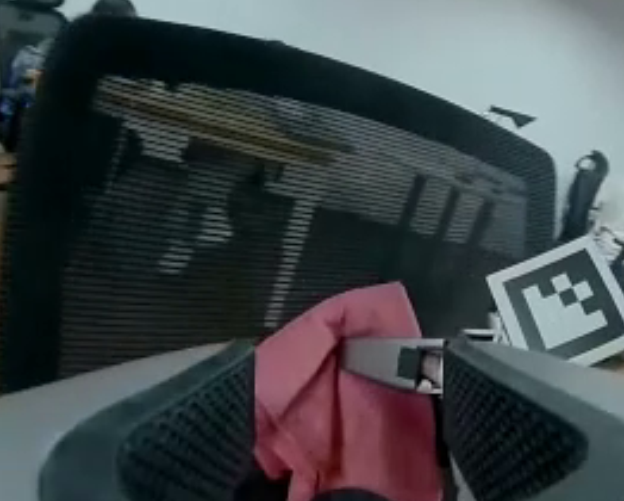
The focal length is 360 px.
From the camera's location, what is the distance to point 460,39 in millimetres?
2150

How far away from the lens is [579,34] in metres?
2.045

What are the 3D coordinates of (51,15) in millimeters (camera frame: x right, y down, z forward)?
(-1406, -1135, 1405)

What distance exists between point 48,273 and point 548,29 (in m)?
3.177

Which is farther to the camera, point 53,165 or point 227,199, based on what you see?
point 227,199

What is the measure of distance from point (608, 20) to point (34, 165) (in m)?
3.598

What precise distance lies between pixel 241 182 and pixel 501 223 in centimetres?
25.9

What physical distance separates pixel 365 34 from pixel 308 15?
43.0 cm

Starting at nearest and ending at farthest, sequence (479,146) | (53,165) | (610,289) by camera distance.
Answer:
(610,289)
(53,165)
(479,146)

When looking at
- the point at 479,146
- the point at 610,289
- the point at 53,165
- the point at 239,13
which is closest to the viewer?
the point at 610,289

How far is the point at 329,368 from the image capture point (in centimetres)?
26.1

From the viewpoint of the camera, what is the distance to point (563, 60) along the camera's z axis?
2.156 m

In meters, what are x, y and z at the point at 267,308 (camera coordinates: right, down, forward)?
(-0.034, 0.045, 0.280)

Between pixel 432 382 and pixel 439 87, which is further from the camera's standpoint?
pixel 439 87

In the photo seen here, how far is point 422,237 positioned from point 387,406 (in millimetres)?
148

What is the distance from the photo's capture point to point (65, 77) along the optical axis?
0.184 metres

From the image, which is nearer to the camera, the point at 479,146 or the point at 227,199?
the point at 227,199

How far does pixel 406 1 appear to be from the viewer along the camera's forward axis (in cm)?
205.6

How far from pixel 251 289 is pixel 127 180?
117 millimetres

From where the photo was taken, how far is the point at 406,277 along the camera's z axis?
31.7cm

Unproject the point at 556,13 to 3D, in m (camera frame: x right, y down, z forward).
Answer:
(1.885, -1.757, 1.990)

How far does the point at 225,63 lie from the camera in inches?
8.97

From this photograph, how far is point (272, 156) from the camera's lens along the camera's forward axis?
0.261 m
